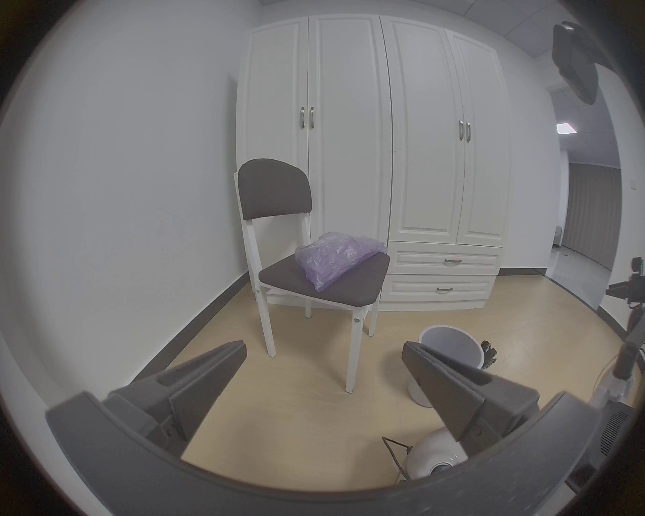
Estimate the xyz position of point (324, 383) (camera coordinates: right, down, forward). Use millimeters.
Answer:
(6, 488, 590)

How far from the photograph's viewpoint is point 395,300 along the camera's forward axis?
972 millimetres

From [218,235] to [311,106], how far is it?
2.955 ft

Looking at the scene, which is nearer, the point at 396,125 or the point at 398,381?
the point at 398,381

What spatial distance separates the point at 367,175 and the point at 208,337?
45.86 inches

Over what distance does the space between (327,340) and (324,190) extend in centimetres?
73.7

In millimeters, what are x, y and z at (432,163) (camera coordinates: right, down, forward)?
(529, -462, 687)

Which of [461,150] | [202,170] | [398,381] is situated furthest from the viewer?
[202,170]

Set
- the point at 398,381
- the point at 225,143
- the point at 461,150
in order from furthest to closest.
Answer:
the point at 225,143 > the point at 461,150 > the point at 398,381

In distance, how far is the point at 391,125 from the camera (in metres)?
0.653

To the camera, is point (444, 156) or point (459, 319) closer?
point (444, 156)

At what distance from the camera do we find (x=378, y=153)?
712 millimetres

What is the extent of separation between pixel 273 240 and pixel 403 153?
793 mm

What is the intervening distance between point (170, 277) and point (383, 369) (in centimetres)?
105.9

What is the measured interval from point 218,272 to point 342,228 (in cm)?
81.9

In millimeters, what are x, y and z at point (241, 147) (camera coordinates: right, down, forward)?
(-425, -586, 770)

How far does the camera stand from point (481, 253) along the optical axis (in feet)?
2.585

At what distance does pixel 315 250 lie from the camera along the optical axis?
1.520ft

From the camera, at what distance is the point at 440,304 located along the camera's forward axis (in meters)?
0.949

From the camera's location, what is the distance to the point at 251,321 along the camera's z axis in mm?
934

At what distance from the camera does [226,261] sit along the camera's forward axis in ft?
3.563

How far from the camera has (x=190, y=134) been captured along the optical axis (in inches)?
25.66
